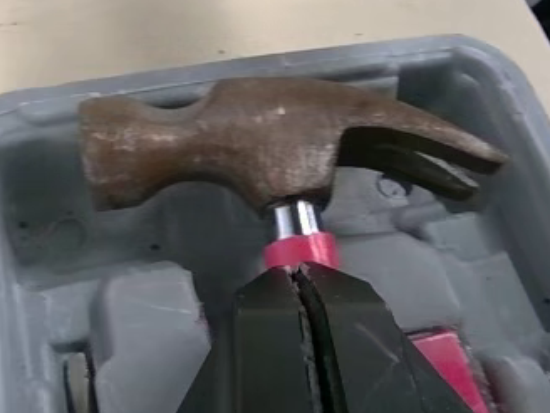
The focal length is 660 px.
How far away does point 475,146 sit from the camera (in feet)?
0.393

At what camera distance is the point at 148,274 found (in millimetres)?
115

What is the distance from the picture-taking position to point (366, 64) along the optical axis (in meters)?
0.139

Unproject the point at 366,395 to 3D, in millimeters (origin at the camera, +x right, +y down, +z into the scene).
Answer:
(9, 19, 68)

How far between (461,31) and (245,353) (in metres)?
0.133

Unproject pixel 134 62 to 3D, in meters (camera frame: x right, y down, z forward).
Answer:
(-0.034, -0.035, 0.159)

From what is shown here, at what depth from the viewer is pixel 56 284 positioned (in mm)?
115

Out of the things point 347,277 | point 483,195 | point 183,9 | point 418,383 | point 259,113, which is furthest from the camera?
point 183,9

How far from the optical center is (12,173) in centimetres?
12.3

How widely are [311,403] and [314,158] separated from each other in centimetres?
5.5

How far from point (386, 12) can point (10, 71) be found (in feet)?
0.319

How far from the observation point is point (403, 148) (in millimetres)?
121

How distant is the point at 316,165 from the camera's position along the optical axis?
0.375 feet

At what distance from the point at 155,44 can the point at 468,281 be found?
3.62 inches

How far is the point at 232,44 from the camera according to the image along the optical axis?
0.545 feet

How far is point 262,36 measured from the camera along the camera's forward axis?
0.169 m

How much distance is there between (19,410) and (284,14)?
0.117 m

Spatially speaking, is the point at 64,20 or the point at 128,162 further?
the point at 64,20

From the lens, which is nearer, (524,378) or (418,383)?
(418,383)

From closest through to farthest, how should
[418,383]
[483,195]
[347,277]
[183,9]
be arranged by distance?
[418,383], [347,277], [483,195], [183,9]

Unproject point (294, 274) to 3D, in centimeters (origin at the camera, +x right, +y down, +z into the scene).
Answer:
(0.3, 1.1, 10.3)
